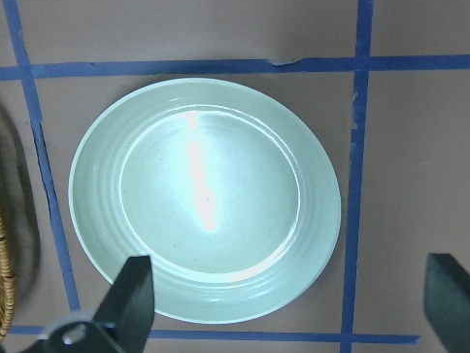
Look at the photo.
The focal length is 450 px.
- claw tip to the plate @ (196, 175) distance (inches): 7.5
